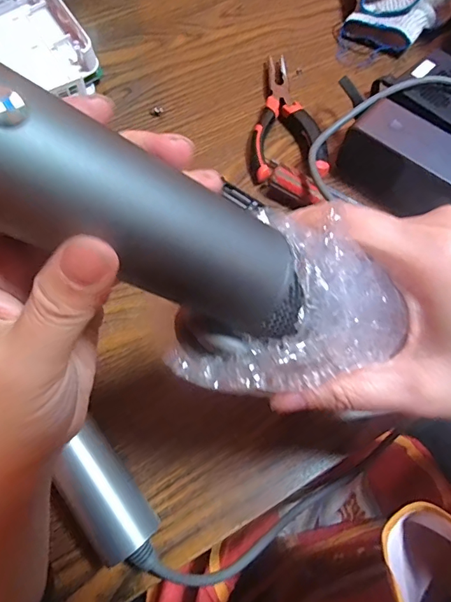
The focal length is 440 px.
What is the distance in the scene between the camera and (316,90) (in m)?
0.441

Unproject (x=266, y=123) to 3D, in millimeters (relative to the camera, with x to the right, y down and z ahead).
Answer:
(38, -167, 409)

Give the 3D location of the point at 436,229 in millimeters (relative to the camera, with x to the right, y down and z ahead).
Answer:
(70, -24, 149)

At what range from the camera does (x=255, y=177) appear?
0.397m

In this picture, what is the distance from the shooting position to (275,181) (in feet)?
1.225

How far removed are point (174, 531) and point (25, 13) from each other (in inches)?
19.30

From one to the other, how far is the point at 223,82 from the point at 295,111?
0.284 ft

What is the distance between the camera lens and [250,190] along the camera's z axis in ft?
1.289

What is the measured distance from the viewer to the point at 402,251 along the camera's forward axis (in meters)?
0.148

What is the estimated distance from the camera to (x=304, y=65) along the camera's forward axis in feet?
1.493

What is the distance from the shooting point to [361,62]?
461 mm

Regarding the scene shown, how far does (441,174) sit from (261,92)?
196 millimetres

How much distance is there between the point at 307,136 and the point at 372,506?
0.354 metres

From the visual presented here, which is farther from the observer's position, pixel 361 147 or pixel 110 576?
pixel 361 147

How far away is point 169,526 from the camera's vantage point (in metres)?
0.290

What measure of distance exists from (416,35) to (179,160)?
45.3 cm

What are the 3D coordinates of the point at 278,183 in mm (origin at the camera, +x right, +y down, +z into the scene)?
(45, -101, 374)

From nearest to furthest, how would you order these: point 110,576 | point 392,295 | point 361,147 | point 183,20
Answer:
1. point 392,295
2. point 110,576
3. point 361,147
4. point 183,20

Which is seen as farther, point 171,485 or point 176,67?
point 176,67

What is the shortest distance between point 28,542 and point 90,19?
503mm

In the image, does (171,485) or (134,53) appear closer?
(171,485)

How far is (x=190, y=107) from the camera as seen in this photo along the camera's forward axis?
0.425m

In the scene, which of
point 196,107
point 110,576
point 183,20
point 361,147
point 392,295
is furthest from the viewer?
point 183,20
